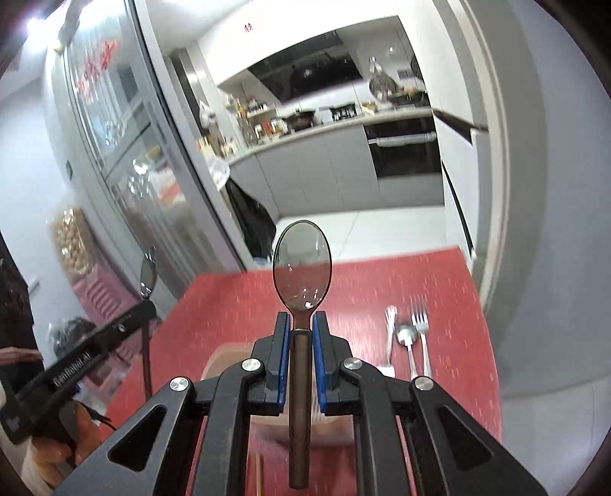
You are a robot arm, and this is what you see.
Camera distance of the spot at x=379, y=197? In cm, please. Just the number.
177.5
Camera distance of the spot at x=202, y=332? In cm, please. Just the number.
48.8
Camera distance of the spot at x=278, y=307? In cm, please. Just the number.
48.0
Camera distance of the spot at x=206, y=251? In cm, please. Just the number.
85.4
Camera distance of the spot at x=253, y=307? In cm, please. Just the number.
50.9
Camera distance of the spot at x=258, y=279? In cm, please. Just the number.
59.7
